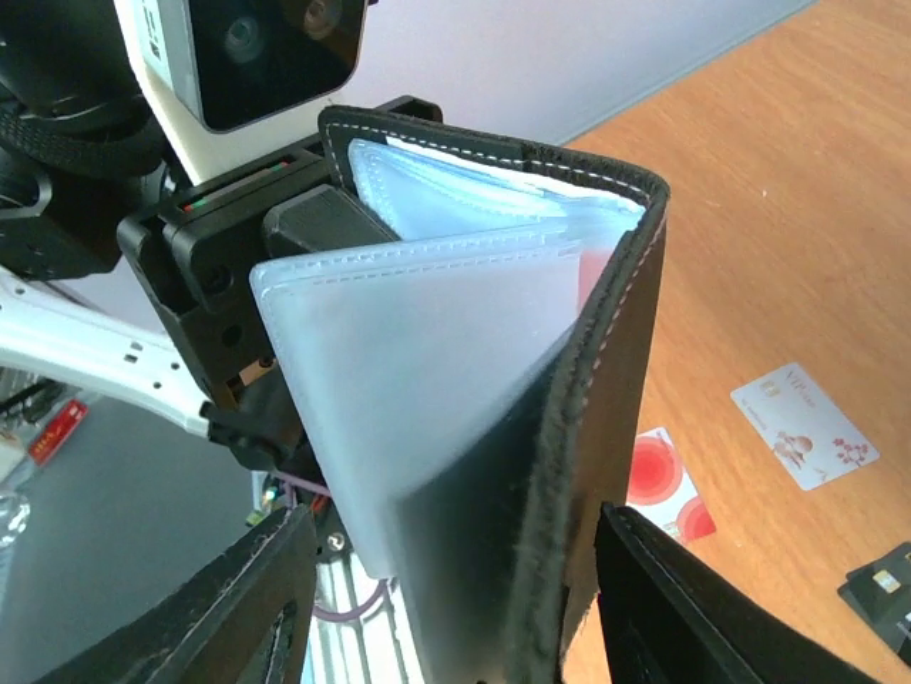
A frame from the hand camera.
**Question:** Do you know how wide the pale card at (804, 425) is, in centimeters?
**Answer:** 5.5 cm

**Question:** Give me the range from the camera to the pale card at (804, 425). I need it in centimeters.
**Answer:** 39.1 cm

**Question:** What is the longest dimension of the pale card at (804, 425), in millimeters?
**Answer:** 84 mm

